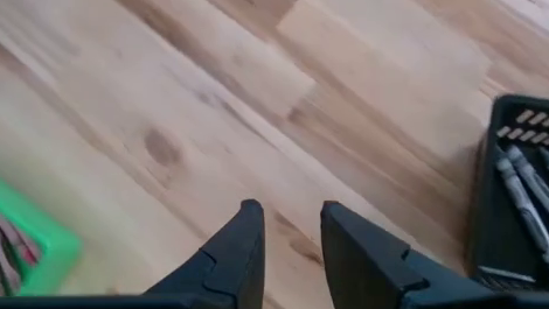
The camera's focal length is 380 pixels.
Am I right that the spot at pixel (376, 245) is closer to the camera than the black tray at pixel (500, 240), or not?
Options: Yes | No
Yes
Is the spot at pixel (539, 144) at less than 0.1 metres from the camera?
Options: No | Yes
No
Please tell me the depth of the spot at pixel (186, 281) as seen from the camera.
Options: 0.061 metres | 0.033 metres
0.061 metres
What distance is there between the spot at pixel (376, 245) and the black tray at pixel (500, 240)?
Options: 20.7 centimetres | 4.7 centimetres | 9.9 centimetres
20.7 centimetres
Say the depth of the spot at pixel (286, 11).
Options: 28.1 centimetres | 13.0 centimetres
28.1 centimetres
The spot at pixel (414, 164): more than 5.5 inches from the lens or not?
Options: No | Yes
Yes
